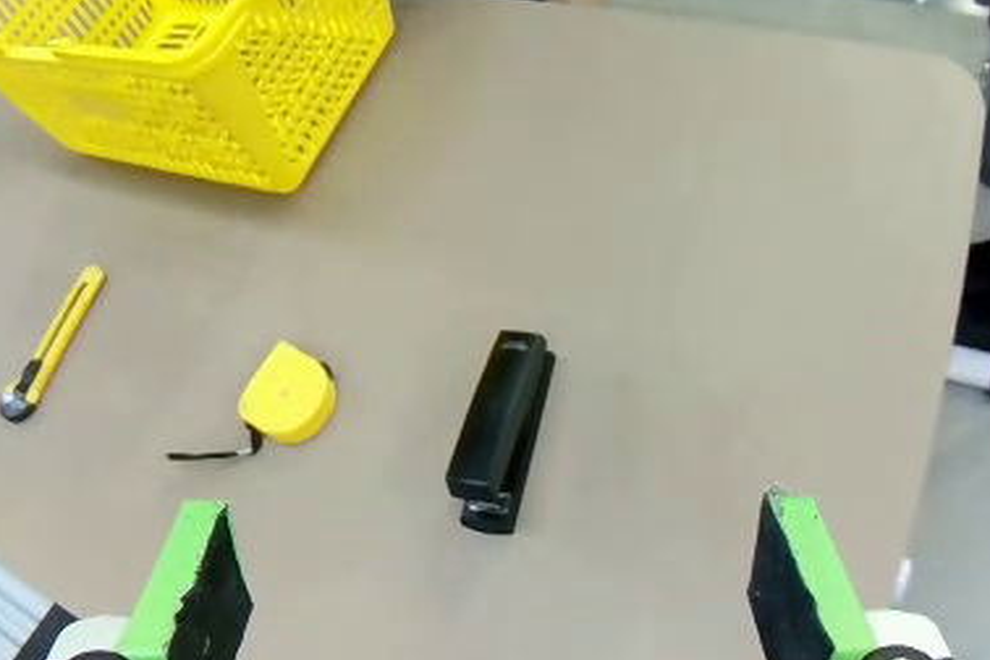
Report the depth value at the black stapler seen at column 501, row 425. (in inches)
Roughly 20.8 inches.
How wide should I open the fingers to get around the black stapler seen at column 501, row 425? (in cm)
Best guess: 4.2 centimetres.
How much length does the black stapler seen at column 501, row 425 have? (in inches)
Somewhere around 4.7 inches.
